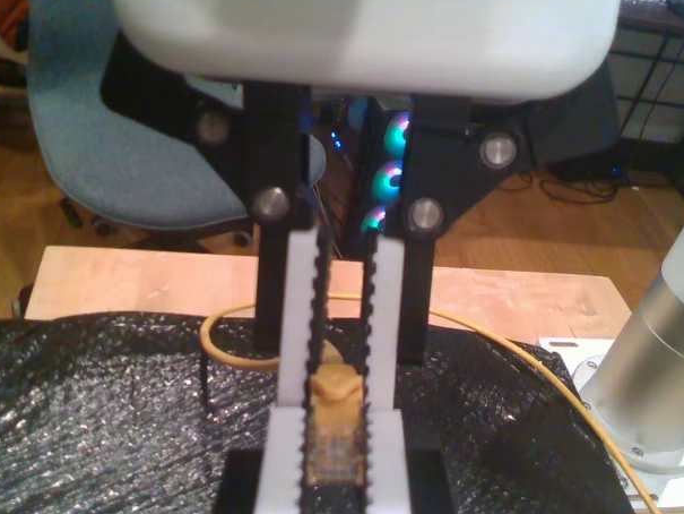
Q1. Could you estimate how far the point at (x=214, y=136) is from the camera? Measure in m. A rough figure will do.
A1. 0.13 metres

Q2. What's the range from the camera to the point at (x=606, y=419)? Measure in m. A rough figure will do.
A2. 0.57 metres

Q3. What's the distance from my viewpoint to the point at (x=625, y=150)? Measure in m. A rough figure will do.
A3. 2.36 metres

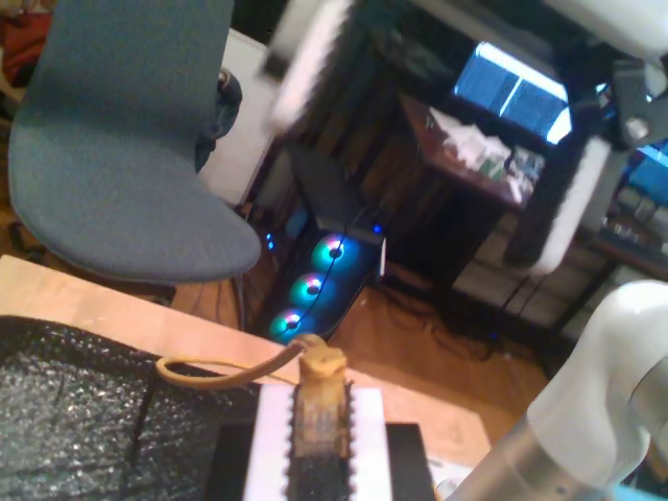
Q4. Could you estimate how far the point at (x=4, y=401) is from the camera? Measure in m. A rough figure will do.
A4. 0.41 metres

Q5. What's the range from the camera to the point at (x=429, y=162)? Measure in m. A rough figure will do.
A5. 1.75 metres

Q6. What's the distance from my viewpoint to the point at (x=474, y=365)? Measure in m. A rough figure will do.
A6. 2.28 metres

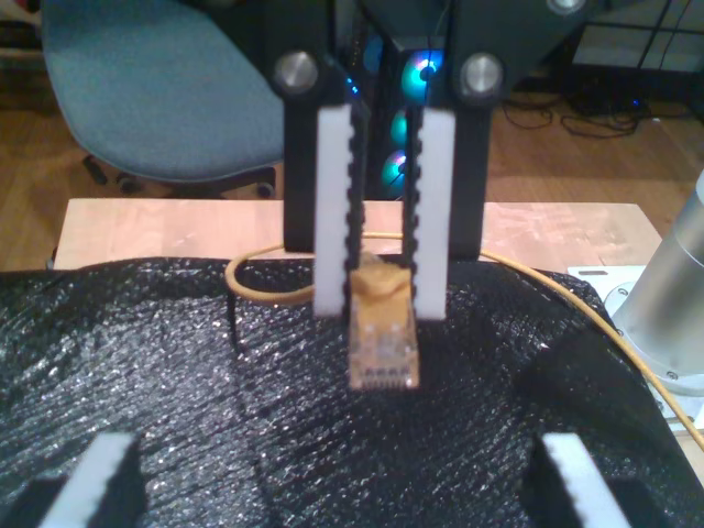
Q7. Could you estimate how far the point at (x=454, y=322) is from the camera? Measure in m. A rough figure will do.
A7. 0.47 metres

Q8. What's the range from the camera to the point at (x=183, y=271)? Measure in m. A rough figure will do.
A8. 0.46 metres

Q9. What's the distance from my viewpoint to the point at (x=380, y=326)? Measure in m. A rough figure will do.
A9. 0.10 metres

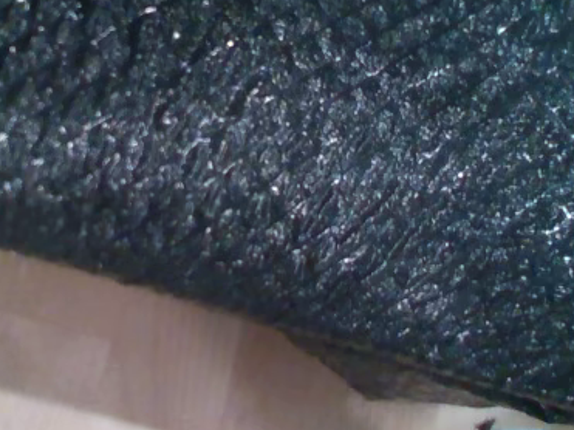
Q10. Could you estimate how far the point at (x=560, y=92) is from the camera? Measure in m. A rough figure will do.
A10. 0.27 metres

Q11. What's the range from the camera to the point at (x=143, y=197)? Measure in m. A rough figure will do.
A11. 0.22 metres

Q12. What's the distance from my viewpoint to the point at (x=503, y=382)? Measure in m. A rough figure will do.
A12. 0.25 metres

